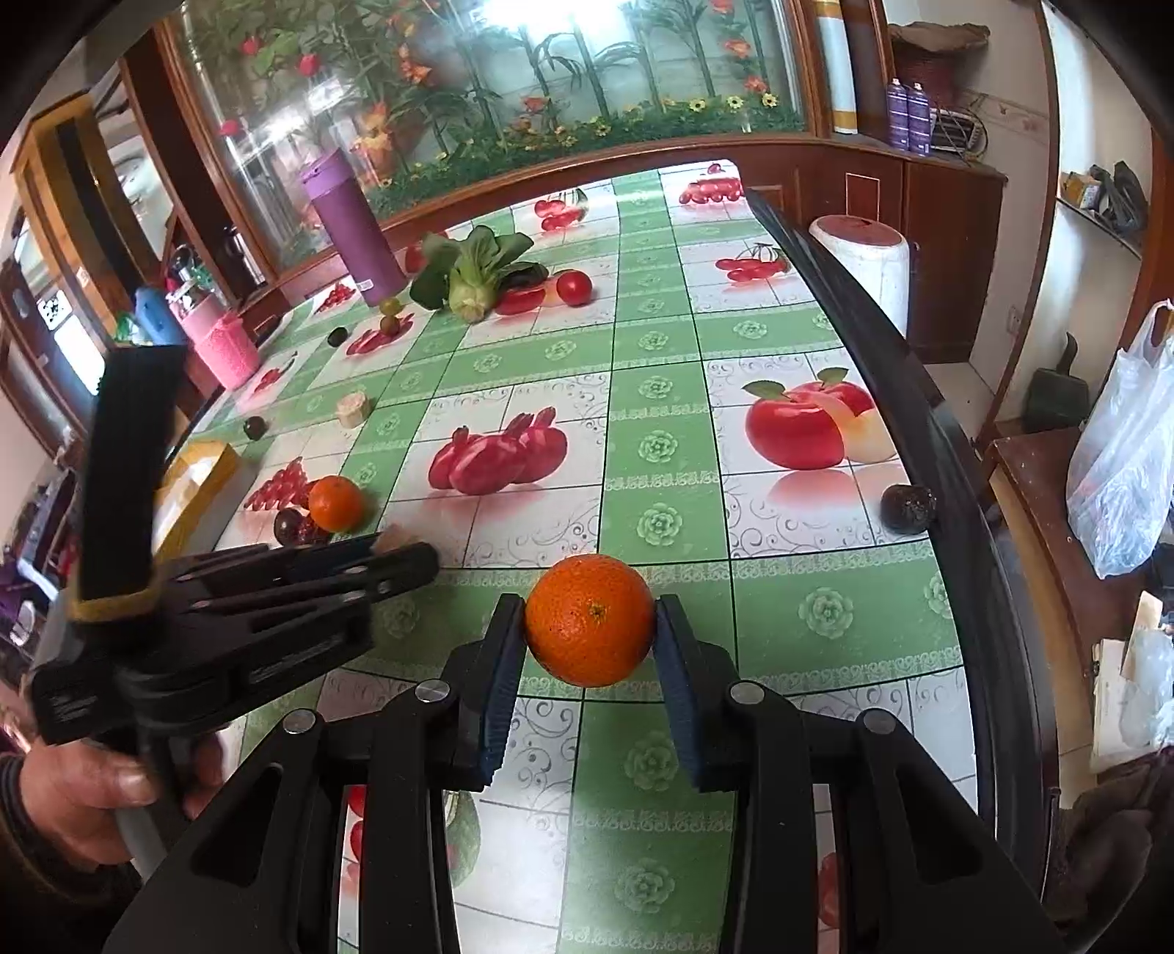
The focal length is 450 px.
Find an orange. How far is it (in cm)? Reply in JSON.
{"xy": [588, 610], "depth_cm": 10.9}
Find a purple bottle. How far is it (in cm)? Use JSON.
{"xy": [332, 187], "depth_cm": 38.3}
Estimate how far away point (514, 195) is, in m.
1.030
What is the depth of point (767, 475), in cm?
20.4
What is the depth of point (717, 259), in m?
0.357
